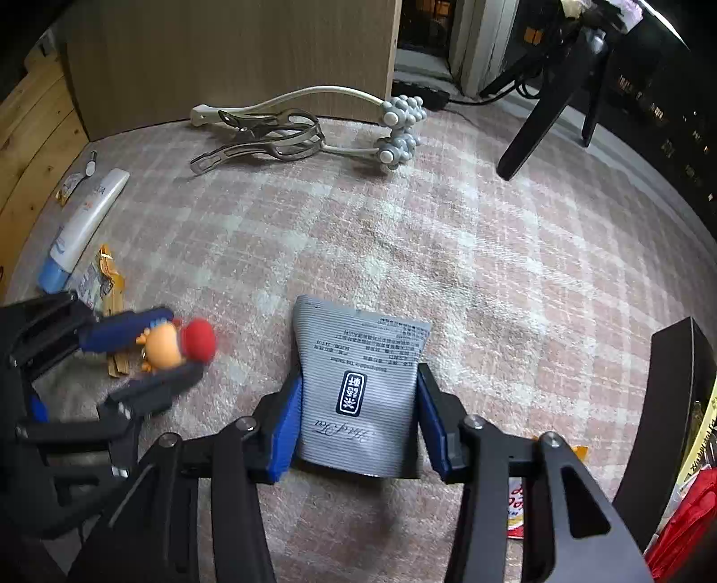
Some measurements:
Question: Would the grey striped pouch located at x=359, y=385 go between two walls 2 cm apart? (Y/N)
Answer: N.

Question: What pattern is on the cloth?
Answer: The cloth has a plaid pattern of pale lines on a pinkish-beige background.

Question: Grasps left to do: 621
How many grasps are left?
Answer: 621 grasps

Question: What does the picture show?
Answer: A black gripper with blue pads holds a grey packet over a plaid cloth, with a small toy figure, a tube, wrappers and other items around it.

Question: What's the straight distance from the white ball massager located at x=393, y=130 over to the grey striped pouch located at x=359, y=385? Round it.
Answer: 15 cm.

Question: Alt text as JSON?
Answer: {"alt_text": "Robot gripper holding a grey packet on a checked cloth, with assorted small items nearby"}

